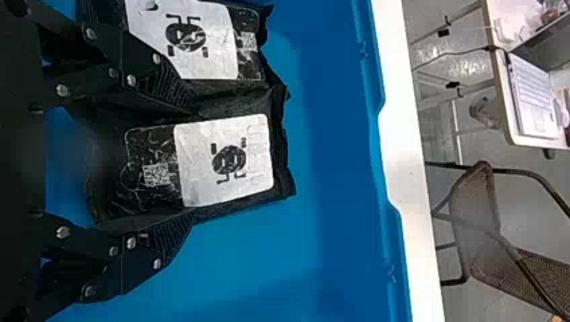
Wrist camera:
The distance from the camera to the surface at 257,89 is 9 inches.
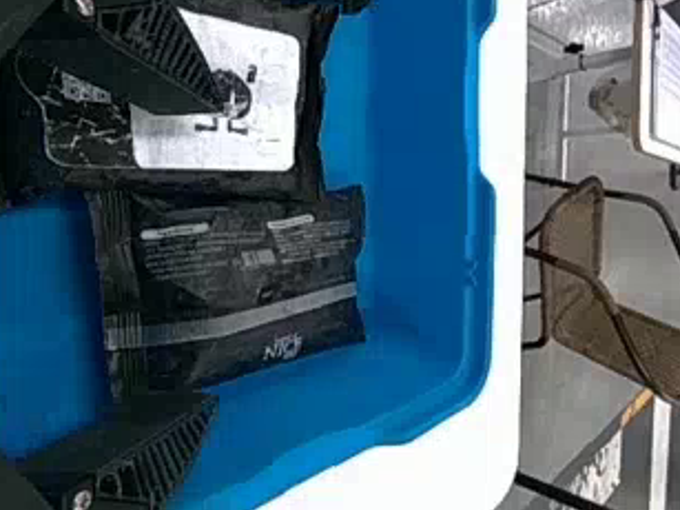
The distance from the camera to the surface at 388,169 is 11 inches.
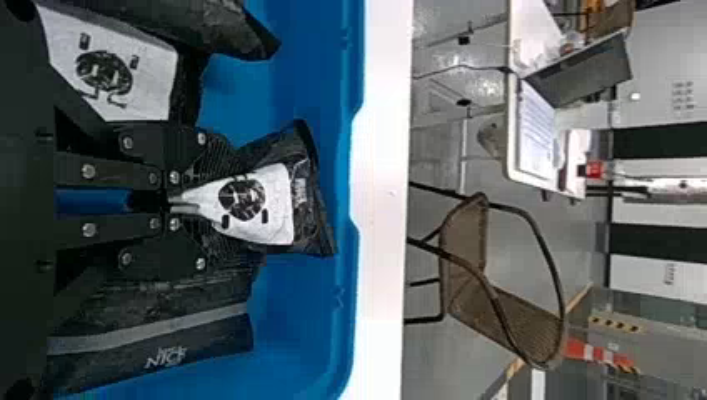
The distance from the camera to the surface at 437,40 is 46 inches.
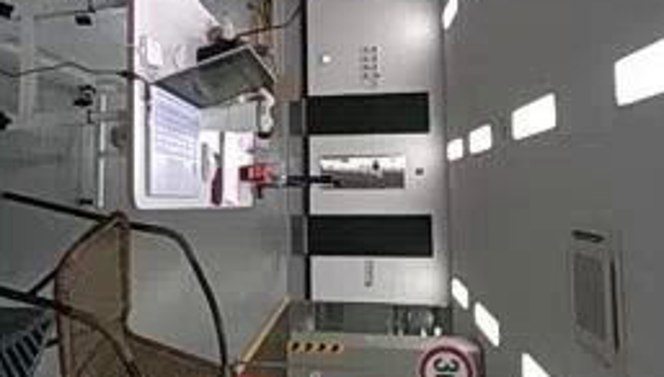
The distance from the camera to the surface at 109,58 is 98 inches.
